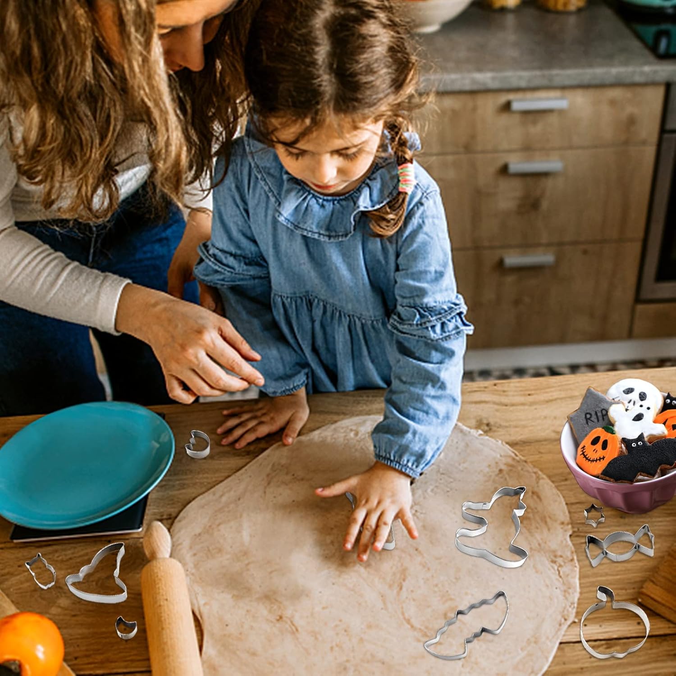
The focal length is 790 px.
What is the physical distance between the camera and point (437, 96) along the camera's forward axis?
6.26 feet

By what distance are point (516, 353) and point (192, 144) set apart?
156 centimetres

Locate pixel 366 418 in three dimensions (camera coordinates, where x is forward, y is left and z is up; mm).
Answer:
(1097, -39, -111)

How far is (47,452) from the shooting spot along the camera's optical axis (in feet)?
3.47

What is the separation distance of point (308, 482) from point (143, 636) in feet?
0.89

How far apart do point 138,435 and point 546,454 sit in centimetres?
54

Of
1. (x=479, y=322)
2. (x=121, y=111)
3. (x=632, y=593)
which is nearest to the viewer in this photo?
(x=632, y=593)

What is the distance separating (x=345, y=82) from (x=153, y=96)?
0.22 m

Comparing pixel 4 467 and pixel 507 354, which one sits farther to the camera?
pixel 507 354

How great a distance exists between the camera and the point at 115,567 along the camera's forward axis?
926 mm

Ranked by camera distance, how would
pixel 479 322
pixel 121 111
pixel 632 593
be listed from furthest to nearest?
pixel 479 322 → pixel 121 111 → pixel 632 593

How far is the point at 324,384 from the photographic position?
128cm

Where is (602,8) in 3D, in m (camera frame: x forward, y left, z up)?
(2.21, -0.73, 0.92)

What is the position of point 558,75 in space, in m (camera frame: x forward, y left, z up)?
(1.87, -0.52, 0.62)

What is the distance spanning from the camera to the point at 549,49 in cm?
197

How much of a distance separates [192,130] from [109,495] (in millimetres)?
514

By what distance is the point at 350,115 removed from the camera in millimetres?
900

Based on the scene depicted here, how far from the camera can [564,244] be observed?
7.11ft

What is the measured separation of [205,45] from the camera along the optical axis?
3.35ft

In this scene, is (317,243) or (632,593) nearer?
(632,593)

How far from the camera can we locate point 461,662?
802 mm

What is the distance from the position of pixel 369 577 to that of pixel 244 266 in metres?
0.52

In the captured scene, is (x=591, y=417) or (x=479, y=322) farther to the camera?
(x=479, y=322)
